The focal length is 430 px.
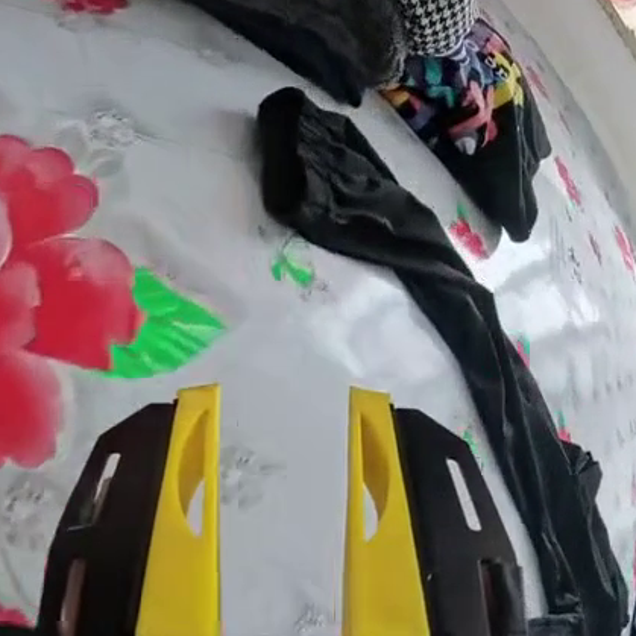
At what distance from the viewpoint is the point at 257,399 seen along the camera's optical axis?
0.907 ft

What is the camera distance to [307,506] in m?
0.275

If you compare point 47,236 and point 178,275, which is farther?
point 178,275

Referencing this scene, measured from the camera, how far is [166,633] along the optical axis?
0.172 ft

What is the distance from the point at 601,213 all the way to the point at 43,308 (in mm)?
1576

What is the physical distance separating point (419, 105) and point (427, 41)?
0.112m

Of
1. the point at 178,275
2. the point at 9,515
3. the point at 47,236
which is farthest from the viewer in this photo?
the point at 178,275

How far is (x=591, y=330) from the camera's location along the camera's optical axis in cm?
81.5

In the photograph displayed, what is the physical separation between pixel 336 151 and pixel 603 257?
1.100 metres

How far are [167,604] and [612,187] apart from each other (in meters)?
2.074

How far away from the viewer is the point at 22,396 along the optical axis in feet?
0.613

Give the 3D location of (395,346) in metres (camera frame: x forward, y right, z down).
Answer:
(0.380, 0.070, 0.024)

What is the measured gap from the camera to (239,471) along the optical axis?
25.2 cm

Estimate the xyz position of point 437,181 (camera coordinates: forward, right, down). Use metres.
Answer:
(0.535, 0.155, -0.179)

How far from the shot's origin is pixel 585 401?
2.236 feet

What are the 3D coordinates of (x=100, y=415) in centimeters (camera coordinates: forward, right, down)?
(21.0, -11.9, 5.0)

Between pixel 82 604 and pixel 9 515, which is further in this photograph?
pixel 9 515

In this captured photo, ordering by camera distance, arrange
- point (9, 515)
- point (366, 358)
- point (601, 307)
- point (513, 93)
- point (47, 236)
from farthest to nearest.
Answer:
point (601, 307), point (513, 93), point (366, 358), point (47, 236), point (9, 515)

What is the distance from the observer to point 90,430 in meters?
0.204

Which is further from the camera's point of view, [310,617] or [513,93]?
[513,93]

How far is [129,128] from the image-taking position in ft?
0.905

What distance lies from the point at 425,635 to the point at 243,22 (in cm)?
47.5

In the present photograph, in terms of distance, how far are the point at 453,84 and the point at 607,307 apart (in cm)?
79.0
